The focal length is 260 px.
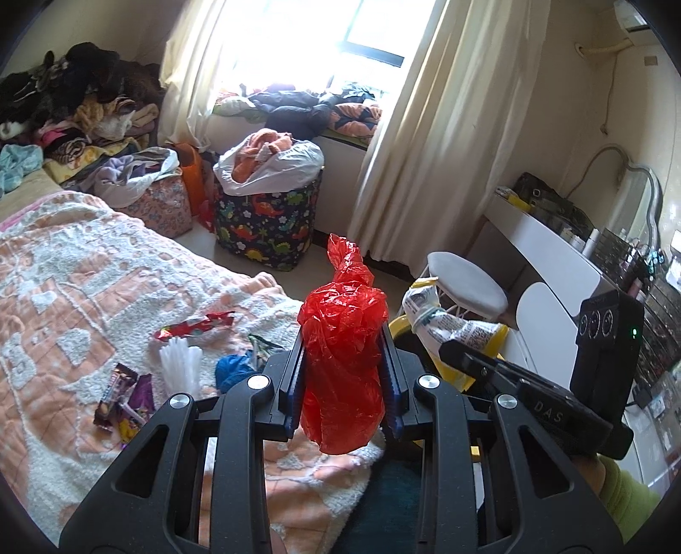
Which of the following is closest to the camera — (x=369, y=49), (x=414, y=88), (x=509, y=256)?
(x=414, y=88)

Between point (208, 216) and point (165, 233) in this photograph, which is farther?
point (208, 216)

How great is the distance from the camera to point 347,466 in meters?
0.212

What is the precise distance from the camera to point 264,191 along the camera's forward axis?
3.288 ft

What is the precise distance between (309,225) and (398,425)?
4.141 ft

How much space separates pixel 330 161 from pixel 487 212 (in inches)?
34.96

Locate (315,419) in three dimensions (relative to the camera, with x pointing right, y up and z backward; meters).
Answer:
(-0.010, -0.060, -0.094)

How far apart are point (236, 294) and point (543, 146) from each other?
1.590m

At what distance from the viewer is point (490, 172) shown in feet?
3.555

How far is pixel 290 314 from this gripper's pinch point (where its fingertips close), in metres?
0.242

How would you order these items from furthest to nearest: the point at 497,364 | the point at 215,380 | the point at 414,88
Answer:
the point at 414,88, the point at 215,380, the point at 497,364

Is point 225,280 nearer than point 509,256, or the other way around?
point 225,280

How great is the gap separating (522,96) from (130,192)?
1.898m

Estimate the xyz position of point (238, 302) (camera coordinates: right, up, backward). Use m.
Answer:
(-0.142, -0.044, -0.347)

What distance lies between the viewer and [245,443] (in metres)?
0.049

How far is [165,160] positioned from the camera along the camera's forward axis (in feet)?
3.381

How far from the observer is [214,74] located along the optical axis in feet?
3.550

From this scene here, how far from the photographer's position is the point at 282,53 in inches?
61.02

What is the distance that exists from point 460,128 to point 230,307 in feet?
4.154

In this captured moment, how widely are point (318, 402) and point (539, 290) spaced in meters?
0.844

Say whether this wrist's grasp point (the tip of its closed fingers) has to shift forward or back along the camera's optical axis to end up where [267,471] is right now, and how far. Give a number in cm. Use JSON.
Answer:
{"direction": "forward", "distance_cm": 5.3}

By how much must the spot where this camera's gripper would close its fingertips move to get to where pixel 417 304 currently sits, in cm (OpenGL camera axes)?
(6.4, 0.8, -7.7)

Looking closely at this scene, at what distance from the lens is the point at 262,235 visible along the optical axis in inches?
44.74

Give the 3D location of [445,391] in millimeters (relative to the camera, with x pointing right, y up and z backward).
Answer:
(33, -37, -71)

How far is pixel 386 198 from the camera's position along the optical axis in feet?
4.063

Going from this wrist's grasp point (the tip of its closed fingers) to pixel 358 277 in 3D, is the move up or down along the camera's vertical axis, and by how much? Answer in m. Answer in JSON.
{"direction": "up", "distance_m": 0.032}

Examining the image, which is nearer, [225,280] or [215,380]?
[215,380]
